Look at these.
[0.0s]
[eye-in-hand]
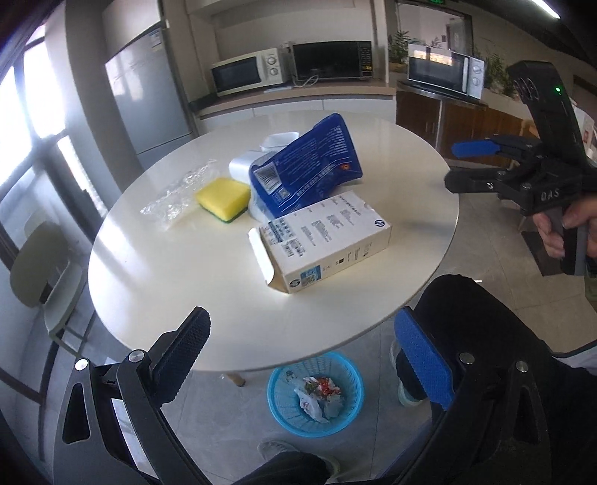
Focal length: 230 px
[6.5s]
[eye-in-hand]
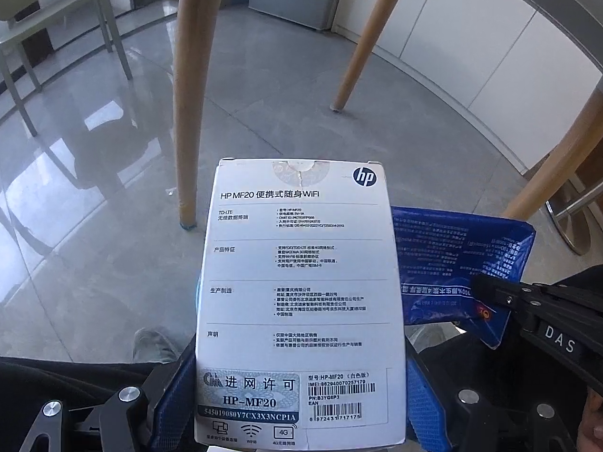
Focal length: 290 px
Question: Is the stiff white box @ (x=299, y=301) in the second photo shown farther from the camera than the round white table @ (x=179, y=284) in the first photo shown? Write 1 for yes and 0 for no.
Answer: 0

